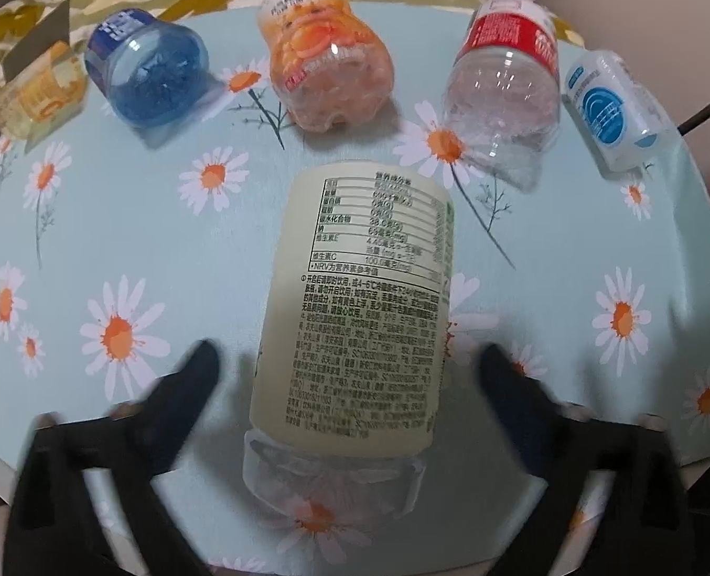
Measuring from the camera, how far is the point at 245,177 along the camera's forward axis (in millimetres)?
154

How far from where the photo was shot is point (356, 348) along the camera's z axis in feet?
0.267

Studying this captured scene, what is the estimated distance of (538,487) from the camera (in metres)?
0.129

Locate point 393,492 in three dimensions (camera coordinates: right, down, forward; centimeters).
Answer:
(1.8, 9.6, 12.8)

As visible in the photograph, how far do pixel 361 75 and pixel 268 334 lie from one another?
0.372 ft

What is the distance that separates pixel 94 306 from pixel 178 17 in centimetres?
63.5

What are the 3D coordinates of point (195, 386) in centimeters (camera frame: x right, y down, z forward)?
(-4.7, 3.0, 8.5)

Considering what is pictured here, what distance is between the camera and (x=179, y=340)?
0.450 feet

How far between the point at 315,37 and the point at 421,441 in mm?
156

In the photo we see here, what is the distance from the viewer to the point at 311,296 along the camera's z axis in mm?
84

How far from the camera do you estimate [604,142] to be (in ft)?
0.492

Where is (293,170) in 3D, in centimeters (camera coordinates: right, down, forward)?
(-3.1, -6.0, 15.6)

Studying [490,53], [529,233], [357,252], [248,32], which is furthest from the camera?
[248,32]

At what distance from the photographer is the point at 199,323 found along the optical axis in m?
0.139

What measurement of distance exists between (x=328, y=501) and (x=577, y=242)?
19.1cm

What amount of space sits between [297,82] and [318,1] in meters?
0.057

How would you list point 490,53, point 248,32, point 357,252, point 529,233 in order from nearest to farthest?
point 357,252, point 490,53, point 529,233, point 248,32

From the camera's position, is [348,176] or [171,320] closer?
[348,176]

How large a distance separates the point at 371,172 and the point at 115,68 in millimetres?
157

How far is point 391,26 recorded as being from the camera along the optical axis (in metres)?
0.183

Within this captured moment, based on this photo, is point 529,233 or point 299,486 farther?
point 529,233

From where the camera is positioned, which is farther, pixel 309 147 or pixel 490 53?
pixel 309 147

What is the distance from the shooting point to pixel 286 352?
83mm
